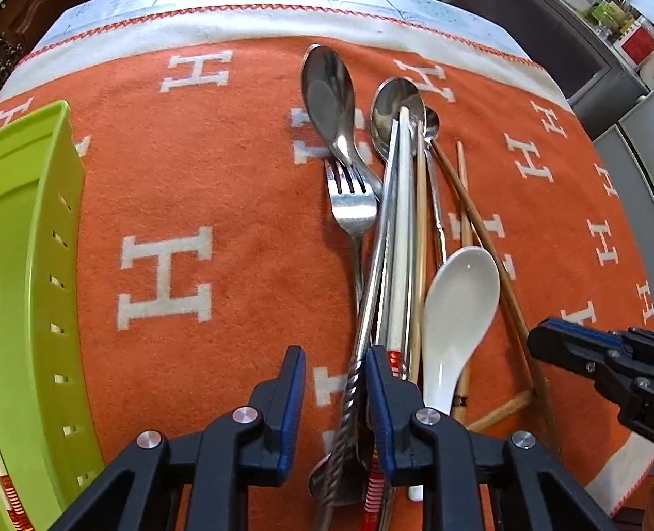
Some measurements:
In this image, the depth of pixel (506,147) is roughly 215 millimeters.
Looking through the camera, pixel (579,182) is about 236 millimeters away.
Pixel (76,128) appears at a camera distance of 145 millimeters.
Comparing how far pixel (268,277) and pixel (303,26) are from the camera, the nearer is pixel (268,277).
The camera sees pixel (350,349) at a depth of 139 millimeters.
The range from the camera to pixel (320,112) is 159 millimeters.
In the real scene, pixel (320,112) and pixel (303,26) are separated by 134 millimeters, point to point.
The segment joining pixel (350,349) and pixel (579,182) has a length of 287 millimeters.
